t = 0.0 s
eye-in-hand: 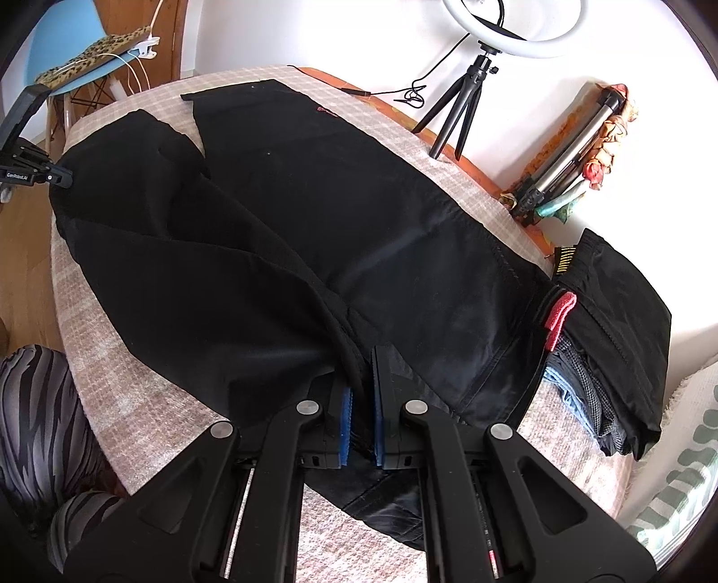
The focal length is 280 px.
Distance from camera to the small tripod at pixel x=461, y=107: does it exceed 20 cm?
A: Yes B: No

A

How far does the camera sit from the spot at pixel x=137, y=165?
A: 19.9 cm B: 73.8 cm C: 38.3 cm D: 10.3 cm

A

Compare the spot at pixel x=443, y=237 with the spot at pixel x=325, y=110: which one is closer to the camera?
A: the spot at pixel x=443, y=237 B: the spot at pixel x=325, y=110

A

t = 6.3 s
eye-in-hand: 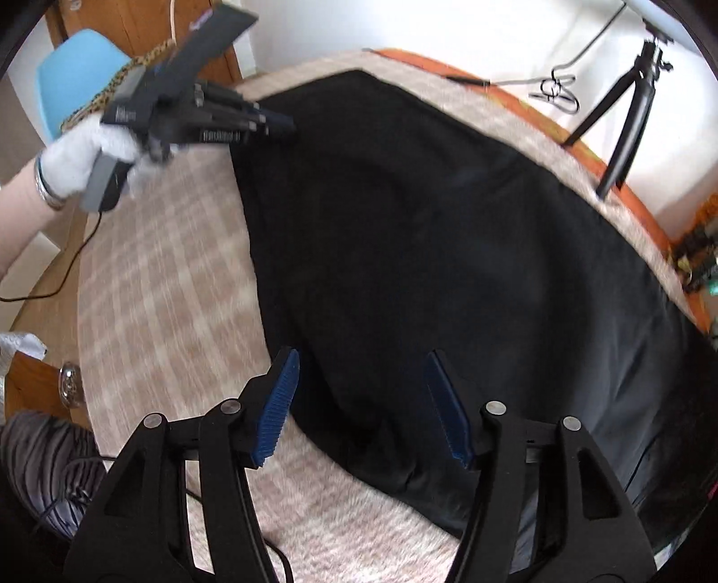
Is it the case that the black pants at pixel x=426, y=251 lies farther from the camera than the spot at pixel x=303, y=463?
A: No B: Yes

B

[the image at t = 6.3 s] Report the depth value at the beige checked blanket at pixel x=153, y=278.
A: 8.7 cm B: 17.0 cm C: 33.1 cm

B

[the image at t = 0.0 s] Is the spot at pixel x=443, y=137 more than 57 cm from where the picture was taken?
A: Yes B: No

B

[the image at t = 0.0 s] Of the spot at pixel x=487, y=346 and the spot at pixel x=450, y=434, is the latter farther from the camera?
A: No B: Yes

A

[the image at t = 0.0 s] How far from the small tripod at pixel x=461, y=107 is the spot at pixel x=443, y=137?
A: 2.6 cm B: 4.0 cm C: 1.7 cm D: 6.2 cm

D

